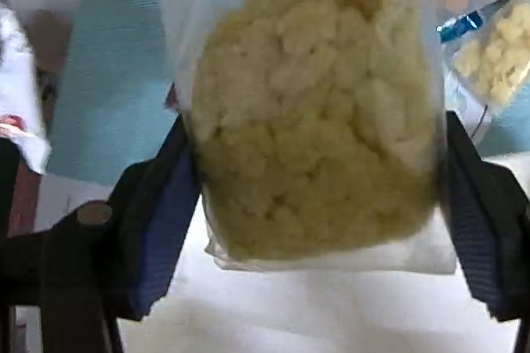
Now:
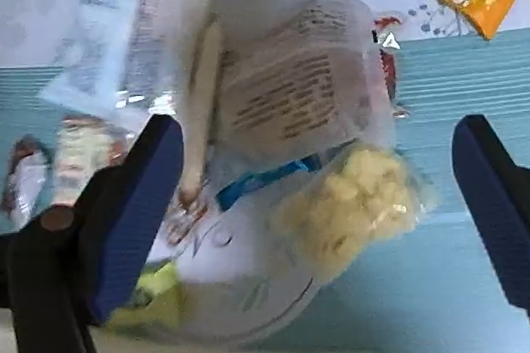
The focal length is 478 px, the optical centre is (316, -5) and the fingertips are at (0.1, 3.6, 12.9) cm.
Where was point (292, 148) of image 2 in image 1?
out of view
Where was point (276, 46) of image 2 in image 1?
out of view
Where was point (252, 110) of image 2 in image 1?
out of view
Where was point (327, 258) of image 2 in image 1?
[500, 88]
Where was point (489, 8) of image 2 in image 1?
out of view
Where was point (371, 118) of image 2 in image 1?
out of view
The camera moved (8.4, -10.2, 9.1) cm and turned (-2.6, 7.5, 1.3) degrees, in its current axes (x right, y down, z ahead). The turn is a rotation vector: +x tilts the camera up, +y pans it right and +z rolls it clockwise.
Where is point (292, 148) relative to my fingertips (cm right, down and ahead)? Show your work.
Same point in image 1: out of view, so can't triangulate
Estimated depth ≈ 25.8 cm
Right of the camera ≈ -1.4 cm
Down from the camera ≈ 8.6 cm
From the fingertips = (right, down, depth) − fingertips = (-1.4, 8.6, 25.8) − (0.1, 3.6, 12.9) = (-1.5, 5.0, 12.9) cm
Would closing now pinch that exact spot? no
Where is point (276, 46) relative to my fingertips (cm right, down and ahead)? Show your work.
Same point in image 1: out of view, so can't triangulate
Estimated depth ≈ 27.6 cm
Right of the camera = (x − centre x) × depth ÷ focal length = (276 − 316) × 27.6 ÷ 478 = -2.3 cm
Down from the camera = (y − centre y) × depth ÷ focal length = (46 − (-5)) × 27.6 ÷ 478 = 2.9 cm
From the fingertips = (right, down, depth) − fingertips = (-2.3, 2.9, 27.6) − (0.1, 3.6, 12.9) = (-2.4, -0.7, 14.7) cm
Would closing now pinch that exact spot? no
